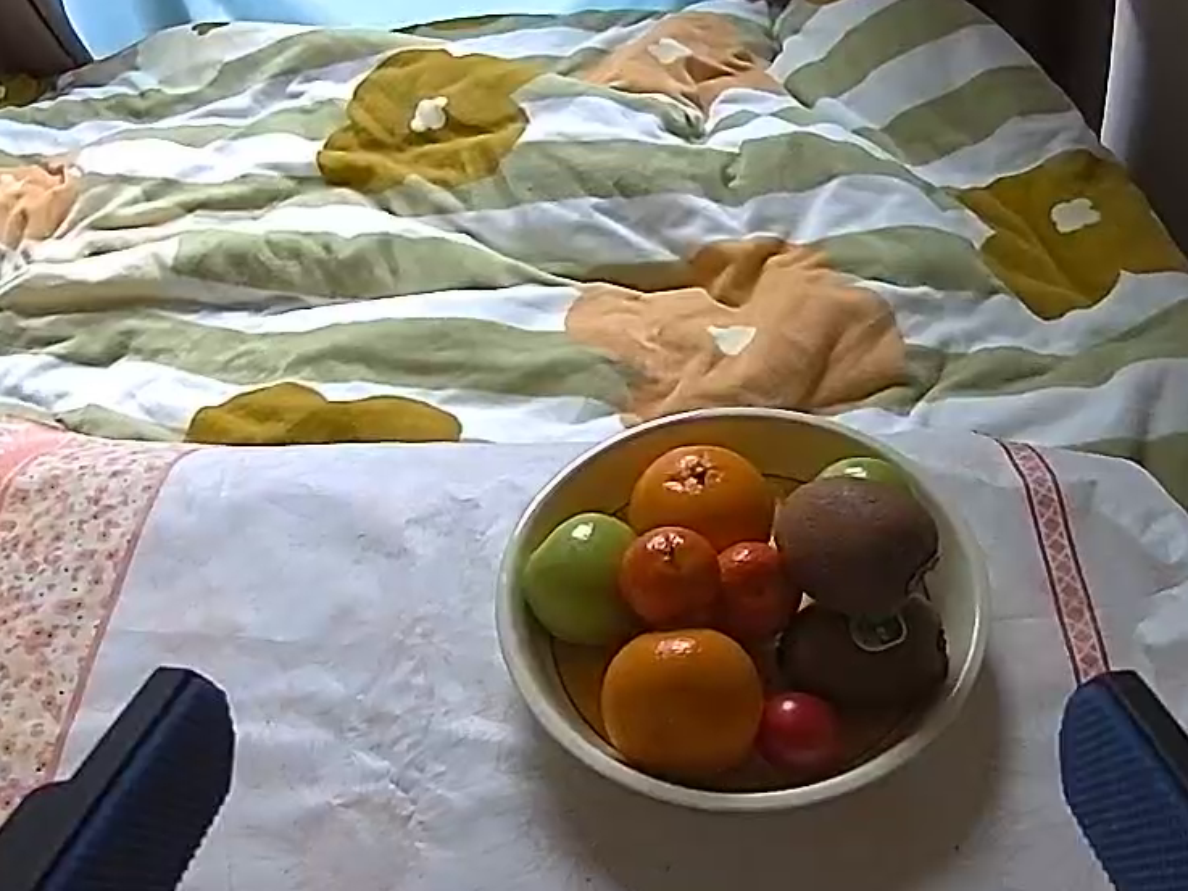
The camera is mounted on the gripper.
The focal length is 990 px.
If the image centre were the origin and the x-axis pointed left, would the kiwi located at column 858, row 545's x value be negative or positive? negative
With the gripper at the image centre, which of its sides is less likely to bump the kiwi, right or left? left
Does the part of the bowl located at column 785, row 442 lie within pixel columns width / 2 to width? yes
